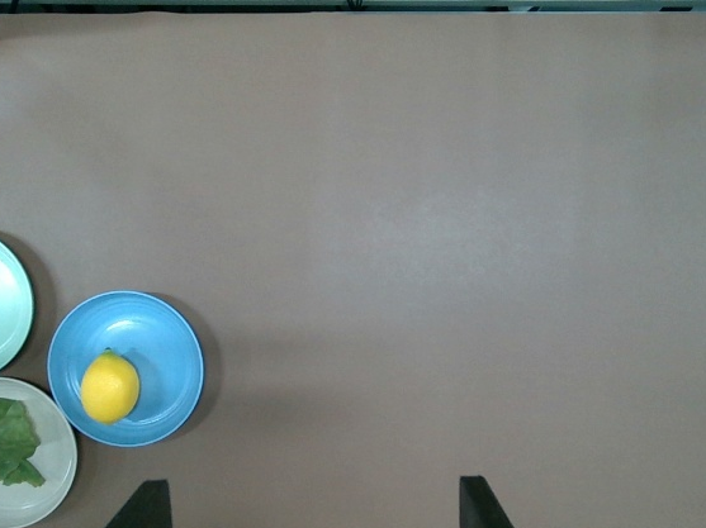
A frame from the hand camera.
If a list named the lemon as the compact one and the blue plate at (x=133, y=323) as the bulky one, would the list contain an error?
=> no
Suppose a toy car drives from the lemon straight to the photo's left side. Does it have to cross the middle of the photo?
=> no
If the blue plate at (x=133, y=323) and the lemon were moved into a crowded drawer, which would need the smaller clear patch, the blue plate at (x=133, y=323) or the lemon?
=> the lemon
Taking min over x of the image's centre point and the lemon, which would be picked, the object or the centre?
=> the object
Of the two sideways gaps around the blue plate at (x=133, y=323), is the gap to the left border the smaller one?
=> yes
